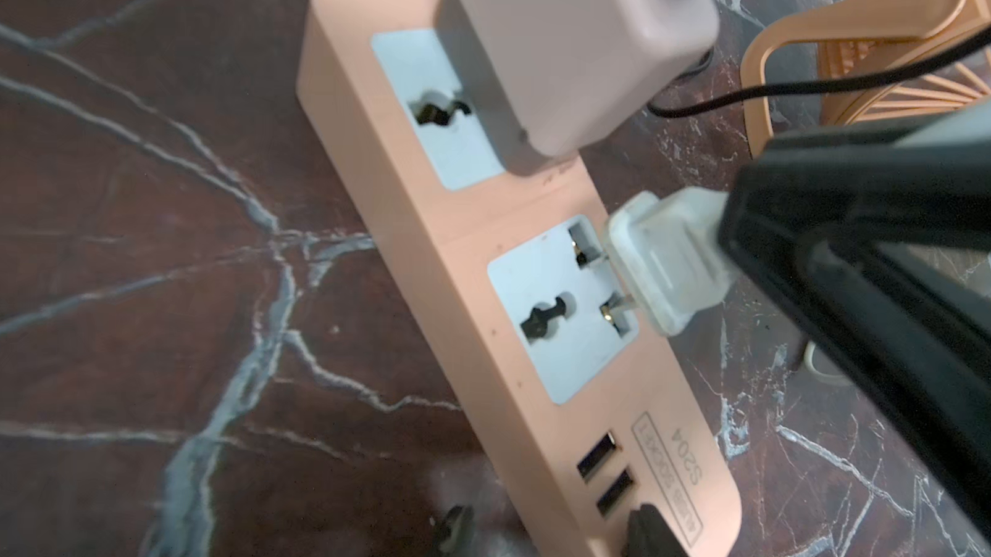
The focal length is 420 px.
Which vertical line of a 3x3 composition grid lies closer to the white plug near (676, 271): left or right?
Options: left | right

right

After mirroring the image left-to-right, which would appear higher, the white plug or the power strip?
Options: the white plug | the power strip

the white plug

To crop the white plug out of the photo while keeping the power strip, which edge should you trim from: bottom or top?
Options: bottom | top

top

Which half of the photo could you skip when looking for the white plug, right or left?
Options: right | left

left

